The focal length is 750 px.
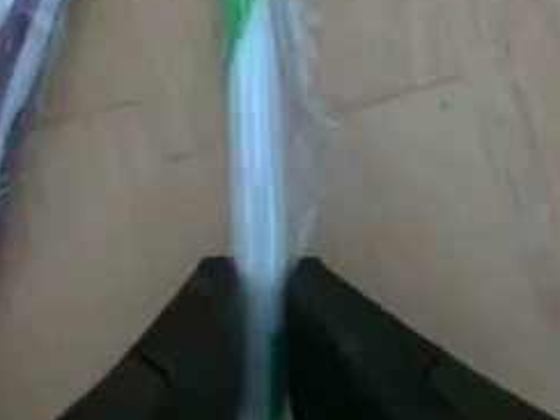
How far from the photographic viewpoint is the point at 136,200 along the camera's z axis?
0.09 metres

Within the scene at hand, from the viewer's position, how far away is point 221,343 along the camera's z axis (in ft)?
0.26

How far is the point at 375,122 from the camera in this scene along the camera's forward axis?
0.09 m

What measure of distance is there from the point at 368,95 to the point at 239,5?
0.02 m

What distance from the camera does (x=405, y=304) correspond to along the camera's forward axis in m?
0.09

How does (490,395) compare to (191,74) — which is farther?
(191,74)

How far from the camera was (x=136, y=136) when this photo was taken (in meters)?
0.09

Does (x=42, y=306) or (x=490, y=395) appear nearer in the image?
(x=490, y=395)

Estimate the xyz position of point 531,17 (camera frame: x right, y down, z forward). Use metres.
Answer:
(0.029, -0.023, 0.091)

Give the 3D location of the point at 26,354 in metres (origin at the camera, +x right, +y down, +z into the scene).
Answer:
(-0.033, 0.019, 0.093)

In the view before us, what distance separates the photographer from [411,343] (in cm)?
8.0

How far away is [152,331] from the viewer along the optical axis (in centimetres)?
8.0

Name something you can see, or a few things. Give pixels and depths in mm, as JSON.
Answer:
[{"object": "wrapped green toothbrush", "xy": [244, 138], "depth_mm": 89}]

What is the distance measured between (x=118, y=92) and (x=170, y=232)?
1.9 cm

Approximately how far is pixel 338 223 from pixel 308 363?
0.02 meters

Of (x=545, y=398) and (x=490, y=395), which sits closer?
(x=490, y=395)

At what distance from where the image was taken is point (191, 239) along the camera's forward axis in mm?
92

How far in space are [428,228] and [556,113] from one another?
2.0 centimetres
